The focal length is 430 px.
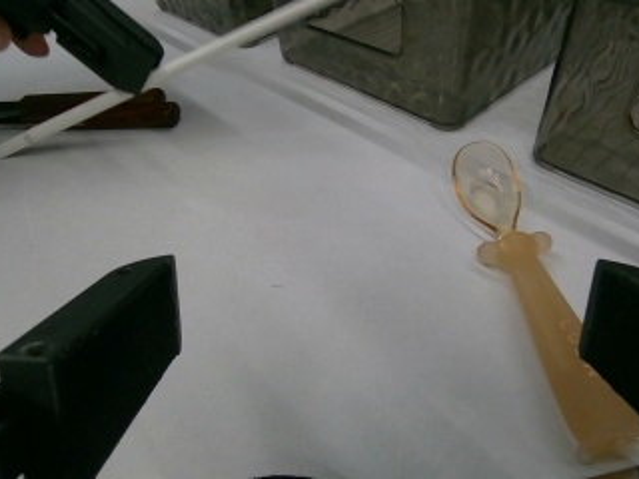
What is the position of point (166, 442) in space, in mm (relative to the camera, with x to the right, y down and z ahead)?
(-47, 62, 133)

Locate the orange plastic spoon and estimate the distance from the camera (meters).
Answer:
(530, 290), 0.146 meters

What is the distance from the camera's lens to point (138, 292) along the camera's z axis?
71mm

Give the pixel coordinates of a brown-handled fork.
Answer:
(40, 112)

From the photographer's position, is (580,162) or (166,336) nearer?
(166,336)

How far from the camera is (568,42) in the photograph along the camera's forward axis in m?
0.165

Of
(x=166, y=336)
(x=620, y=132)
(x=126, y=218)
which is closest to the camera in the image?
(x=166, y=336)

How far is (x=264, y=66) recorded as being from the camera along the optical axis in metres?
0.302

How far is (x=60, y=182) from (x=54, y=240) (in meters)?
0.046

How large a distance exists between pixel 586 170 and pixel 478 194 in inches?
1.86

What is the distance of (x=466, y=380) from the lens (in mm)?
135

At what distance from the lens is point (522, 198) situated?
0.187 m

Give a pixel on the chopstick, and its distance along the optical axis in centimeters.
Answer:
(160, 76), 21.6 centimeters

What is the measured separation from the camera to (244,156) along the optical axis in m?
0.231

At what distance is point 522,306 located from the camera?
150 millimetres

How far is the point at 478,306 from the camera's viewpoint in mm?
152

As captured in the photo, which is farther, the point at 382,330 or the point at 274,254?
the point at 274,254

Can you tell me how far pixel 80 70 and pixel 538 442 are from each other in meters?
0.370

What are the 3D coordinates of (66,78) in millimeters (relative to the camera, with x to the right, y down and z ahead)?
(-186, -118, 324)

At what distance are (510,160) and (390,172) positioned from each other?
57 mm
